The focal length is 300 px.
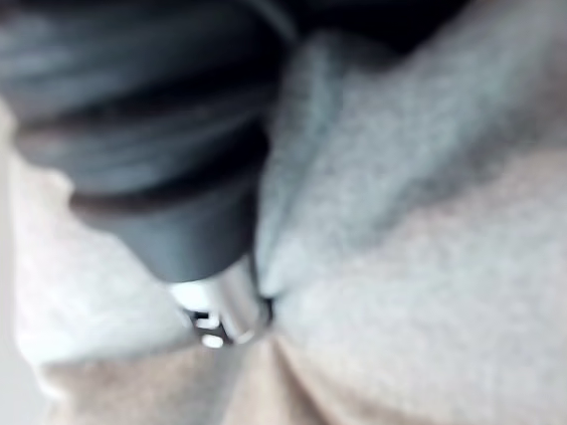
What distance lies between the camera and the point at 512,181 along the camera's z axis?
0.066 metres

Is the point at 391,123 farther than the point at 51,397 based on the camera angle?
No

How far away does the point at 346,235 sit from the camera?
2.94 inches

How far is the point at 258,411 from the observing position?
89 mm

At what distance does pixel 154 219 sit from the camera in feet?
0.199

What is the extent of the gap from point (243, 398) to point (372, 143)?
84 millimetres

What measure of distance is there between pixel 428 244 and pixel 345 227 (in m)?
0.019

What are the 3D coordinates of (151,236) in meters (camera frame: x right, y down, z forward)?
(-0.028, 0.005, 0.063)

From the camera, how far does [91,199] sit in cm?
6.2

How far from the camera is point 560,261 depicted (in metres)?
0.062

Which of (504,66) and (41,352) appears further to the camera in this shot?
(41,352)

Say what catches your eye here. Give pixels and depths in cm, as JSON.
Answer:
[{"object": "grey cushion", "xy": [438, 233], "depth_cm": 6.9}]

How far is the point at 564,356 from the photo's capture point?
2.43 inches

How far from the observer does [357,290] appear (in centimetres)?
7.5

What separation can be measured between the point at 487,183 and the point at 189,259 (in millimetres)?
67

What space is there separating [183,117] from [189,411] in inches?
3.44

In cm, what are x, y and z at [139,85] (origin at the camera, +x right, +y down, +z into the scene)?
(-2.5, -2.2, 5.3)
